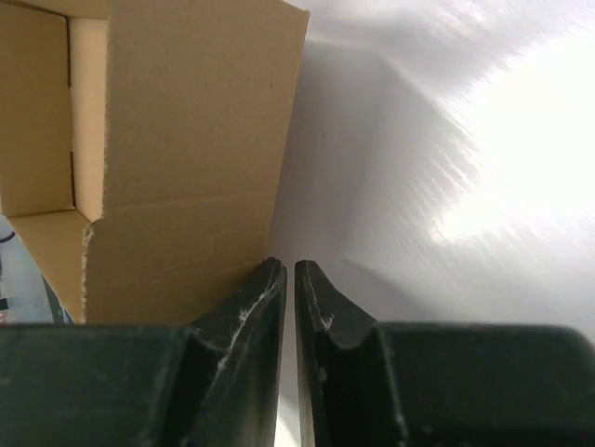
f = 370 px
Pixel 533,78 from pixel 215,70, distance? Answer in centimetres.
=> 8.9 cm.
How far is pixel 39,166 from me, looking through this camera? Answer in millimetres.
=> 317 mm.
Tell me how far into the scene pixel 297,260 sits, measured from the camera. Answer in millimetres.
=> 175 mm.
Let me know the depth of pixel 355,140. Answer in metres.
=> 0.147 m.
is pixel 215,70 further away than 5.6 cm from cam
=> Yep.
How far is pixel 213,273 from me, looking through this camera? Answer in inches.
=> 4.6 in.
